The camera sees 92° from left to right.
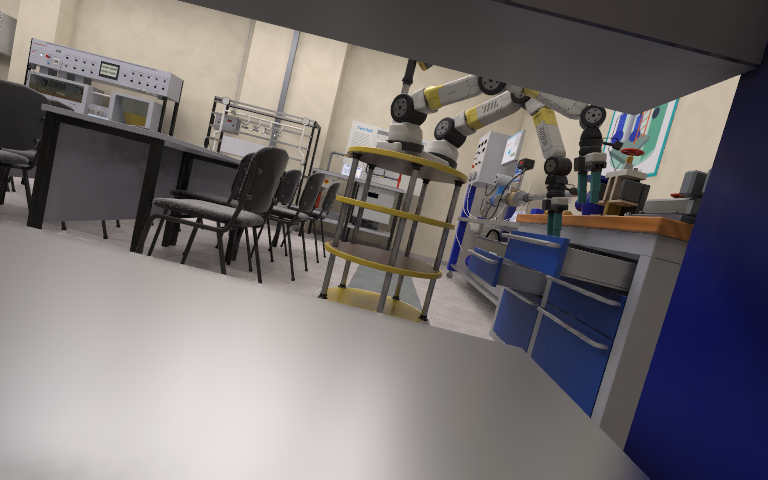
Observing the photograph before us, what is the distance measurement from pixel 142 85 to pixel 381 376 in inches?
263.90

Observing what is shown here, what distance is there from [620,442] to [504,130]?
225.51 inches

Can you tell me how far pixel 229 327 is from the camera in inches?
10.51

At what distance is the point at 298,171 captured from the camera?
3.308 meters

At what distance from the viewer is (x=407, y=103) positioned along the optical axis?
1525 millimetres

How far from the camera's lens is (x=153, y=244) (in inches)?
88.23

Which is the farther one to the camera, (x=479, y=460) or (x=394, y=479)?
(x=479, y=460)

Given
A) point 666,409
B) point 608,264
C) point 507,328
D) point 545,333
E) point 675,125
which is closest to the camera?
point 666,409

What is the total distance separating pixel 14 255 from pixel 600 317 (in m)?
1.339

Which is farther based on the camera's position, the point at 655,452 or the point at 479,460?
the point at 655,452

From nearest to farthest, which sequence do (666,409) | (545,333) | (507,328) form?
(666,409), (545,333), (507,328)

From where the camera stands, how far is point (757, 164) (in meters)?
0.220

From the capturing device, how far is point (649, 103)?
12.57 inches

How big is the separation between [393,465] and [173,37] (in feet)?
24.968

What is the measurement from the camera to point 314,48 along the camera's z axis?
5.747 metres

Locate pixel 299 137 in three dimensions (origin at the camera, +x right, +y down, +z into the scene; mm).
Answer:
(-1321, -1602, 5852)

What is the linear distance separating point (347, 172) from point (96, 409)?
17.687 feet

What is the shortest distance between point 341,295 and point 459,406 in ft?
5.367

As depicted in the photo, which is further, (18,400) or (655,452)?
(655,452)

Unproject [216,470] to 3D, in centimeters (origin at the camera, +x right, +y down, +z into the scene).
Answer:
(-6.2, 8.5, 13.8)

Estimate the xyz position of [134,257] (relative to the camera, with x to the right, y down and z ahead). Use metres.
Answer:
(-0.254, 0.018, 0.380)

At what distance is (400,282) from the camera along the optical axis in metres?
2.035

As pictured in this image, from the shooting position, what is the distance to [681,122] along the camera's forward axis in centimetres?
253.4
